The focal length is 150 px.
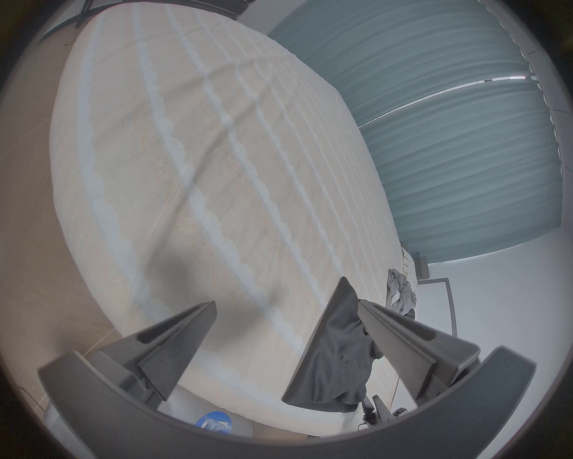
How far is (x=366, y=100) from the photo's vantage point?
3.490 feet

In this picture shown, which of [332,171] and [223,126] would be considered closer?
[223,126]

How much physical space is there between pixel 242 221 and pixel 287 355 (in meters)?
0.17

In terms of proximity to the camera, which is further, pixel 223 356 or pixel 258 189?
pixel 258 189

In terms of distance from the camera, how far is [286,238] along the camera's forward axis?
0.20 meters

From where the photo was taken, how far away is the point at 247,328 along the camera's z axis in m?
0.13

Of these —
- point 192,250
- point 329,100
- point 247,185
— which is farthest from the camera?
point 329,100

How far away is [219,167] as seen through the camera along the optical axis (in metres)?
0.14

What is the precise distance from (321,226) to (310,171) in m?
0.10

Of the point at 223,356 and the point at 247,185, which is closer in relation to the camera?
the point at 223,356

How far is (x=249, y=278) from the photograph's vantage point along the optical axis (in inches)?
5.74

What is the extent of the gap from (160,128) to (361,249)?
1.472 ft

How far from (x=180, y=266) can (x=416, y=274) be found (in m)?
2.04

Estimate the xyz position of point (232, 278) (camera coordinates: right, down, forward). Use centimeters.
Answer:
(-4.8, 4.5, 13.4)

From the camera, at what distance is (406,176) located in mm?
1215

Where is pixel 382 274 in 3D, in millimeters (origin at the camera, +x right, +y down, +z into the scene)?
(371, 173, 523)

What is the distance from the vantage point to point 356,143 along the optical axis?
70.9 centimetres

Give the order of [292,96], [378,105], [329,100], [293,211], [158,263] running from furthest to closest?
[378,105] > [329,100] > [292,96] > [293,211] > [158,263]

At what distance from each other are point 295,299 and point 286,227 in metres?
0.09

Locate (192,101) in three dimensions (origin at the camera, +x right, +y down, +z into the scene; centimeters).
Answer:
(-10.6, -14.5, 12.6)

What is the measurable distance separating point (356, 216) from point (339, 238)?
141 millimetres

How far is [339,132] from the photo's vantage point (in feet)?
1.64

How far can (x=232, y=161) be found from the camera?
6.21 inches
